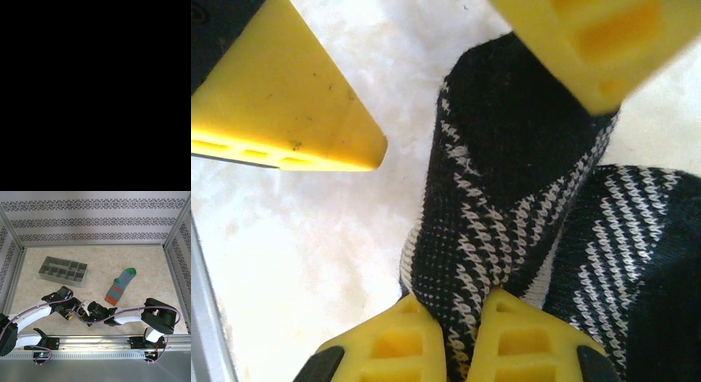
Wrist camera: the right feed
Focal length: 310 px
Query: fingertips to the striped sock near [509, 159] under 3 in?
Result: yes
